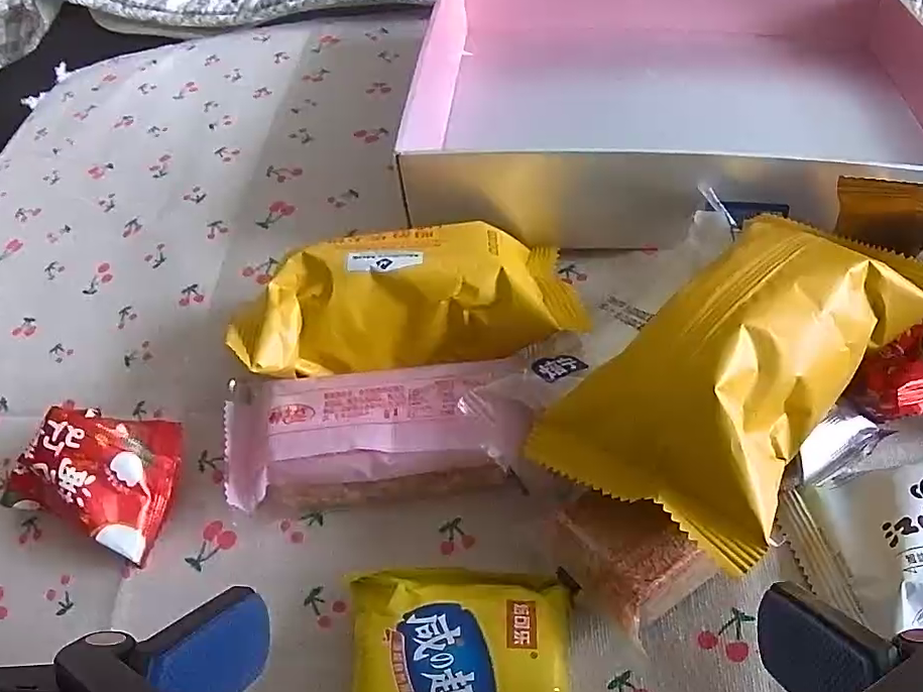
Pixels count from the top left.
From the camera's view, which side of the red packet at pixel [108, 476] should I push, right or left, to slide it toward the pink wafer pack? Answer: Left
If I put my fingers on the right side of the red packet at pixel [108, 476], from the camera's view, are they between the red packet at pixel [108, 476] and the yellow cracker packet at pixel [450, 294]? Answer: Yes
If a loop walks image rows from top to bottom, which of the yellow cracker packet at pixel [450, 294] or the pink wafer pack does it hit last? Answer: The pink wafer pack
